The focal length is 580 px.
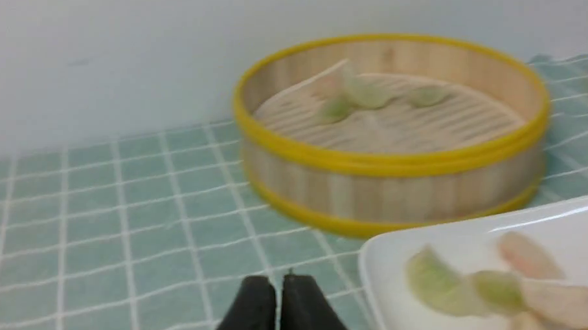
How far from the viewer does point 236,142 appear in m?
0.566

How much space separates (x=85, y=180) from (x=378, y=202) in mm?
269

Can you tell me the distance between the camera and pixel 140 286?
0.396 meters

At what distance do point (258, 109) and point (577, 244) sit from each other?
28.4 centimetres

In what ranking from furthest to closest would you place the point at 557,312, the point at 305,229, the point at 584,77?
the point at 584,77, the point at 305,229, the point at 557,312

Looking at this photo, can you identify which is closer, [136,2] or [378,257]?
[378,257]

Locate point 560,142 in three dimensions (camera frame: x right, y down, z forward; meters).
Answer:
(0.237, -0.020, 0.535)

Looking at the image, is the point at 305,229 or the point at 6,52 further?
the point at 6,52

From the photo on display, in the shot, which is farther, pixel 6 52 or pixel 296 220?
pixel 6 52

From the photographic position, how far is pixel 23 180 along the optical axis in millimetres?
521

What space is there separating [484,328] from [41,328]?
0.272 m

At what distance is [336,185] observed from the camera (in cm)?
40.9

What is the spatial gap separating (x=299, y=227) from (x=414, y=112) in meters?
0.167

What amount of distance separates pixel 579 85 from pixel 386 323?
0.432 meters

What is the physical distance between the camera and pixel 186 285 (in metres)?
0.395

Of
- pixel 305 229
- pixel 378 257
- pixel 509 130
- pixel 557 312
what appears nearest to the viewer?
pixel 557 312

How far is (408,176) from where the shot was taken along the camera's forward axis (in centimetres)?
39.2

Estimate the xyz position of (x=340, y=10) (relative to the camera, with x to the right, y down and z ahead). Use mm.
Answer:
(46, -155, 589)

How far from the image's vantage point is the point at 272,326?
0.095 m

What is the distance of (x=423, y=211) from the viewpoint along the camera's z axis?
40.9 centimetres

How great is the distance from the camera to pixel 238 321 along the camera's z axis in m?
0.094

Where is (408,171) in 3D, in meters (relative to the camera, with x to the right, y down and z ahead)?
(0.076, 0.005, 0.391)

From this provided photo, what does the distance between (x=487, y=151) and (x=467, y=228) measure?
54mm
